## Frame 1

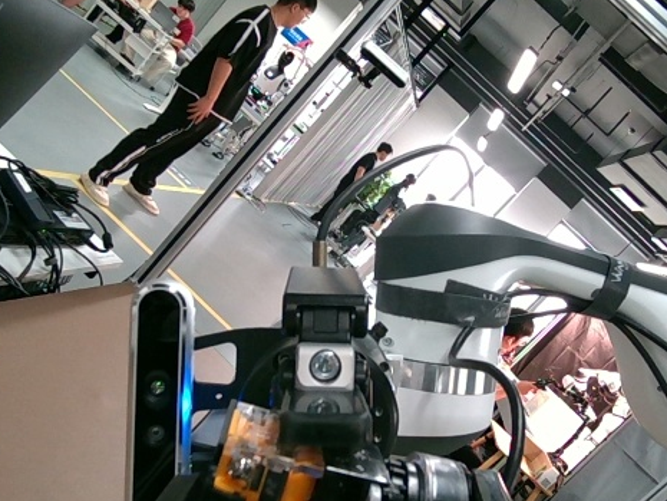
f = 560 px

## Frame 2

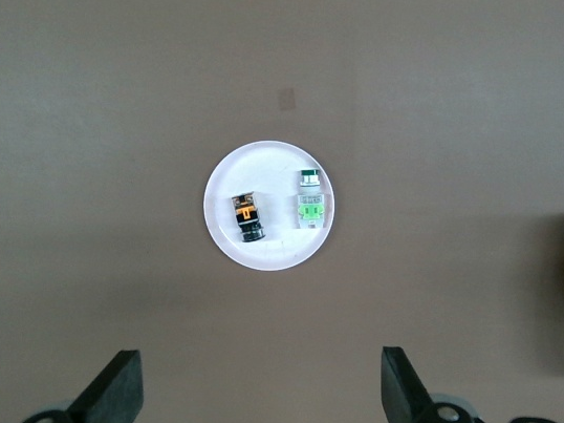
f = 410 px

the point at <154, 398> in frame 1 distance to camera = 7.4 in
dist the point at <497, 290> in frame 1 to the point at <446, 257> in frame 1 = 1.7 in
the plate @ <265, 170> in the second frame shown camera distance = 23.0 in
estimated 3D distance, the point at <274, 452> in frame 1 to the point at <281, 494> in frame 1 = 0.5 in
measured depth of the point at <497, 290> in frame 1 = 14.8 in
